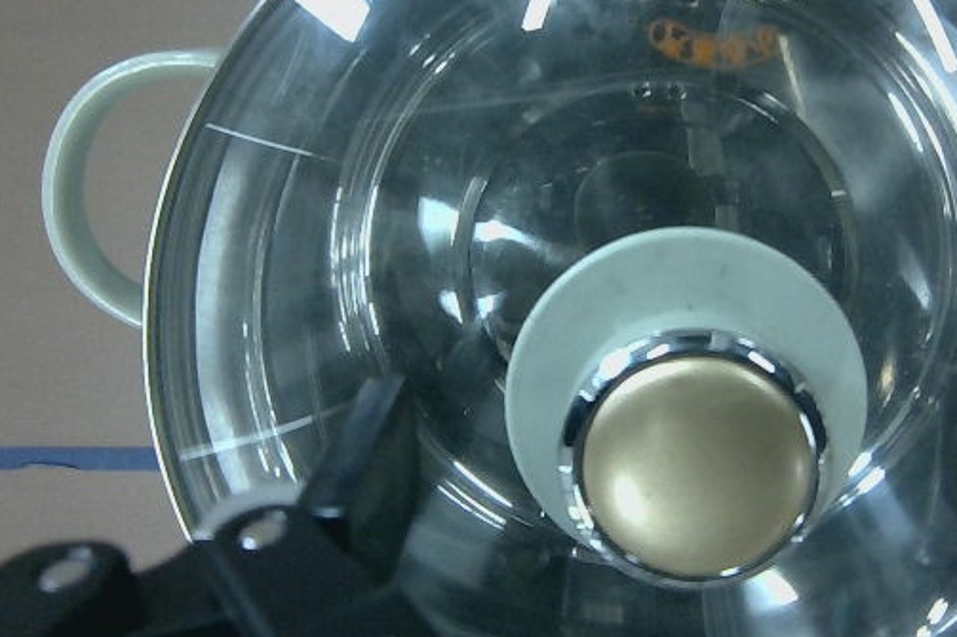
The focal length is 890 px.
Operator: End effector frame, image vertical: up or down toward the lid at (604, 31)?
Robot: Up
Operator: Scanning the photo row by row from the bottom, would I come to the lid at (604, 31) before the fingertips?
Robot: No
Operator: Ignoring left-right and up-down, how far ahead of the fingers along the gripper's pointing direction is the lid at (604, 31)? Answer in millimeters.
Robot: Around 56 mm
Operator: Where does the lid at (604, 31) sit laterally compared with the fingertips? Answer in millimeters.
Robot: 15 mm to the left
